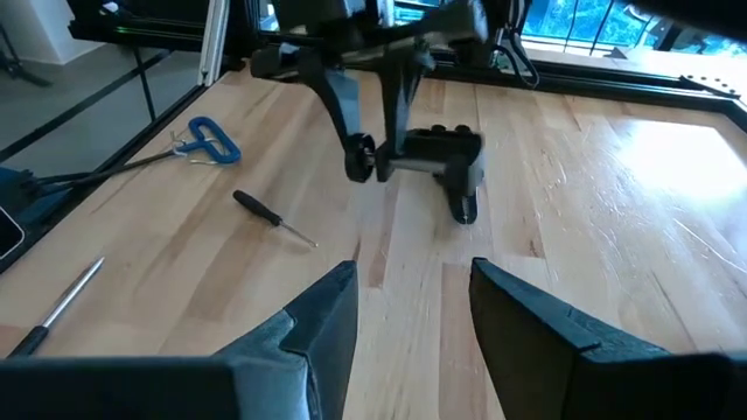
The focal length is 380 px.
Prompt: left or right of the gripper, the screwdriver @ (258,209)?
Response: left

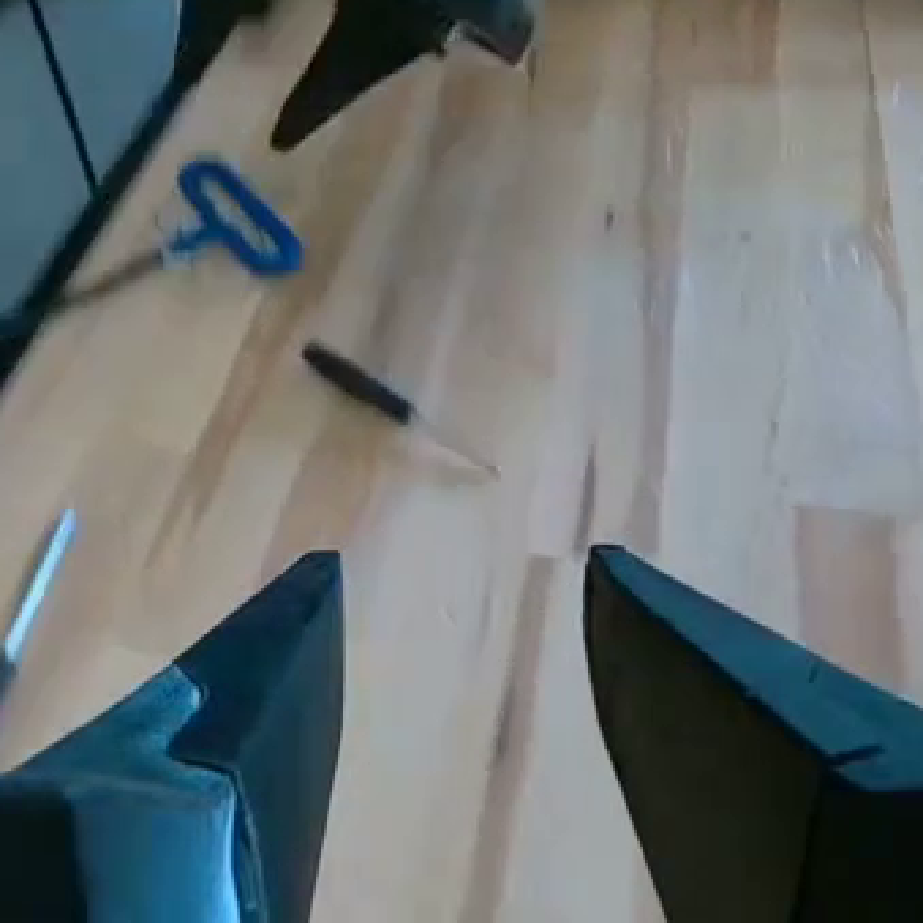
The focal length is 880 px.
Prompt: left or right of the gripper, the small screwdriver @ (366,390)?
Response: left

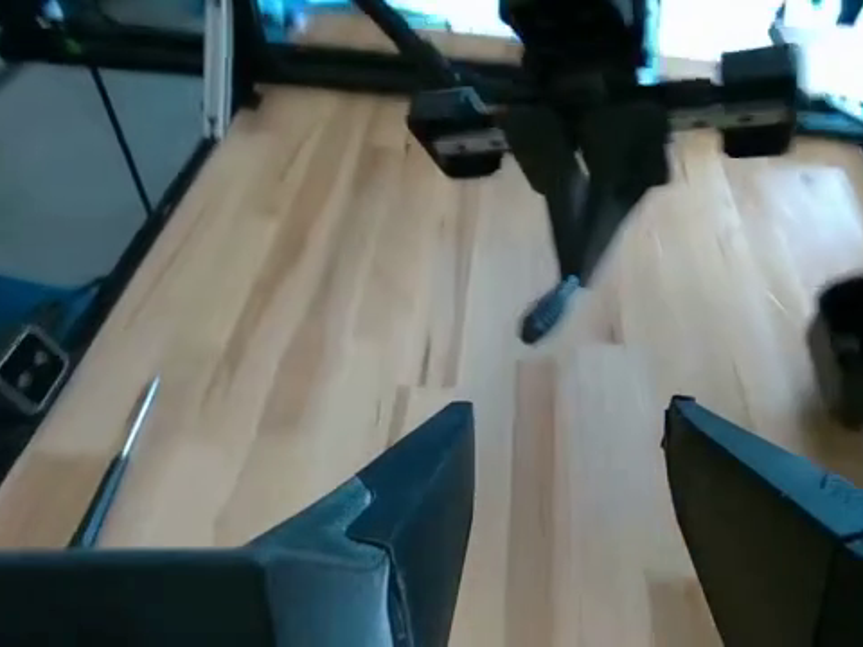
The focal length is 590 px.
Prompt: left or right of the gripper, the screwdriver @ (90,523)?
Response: left

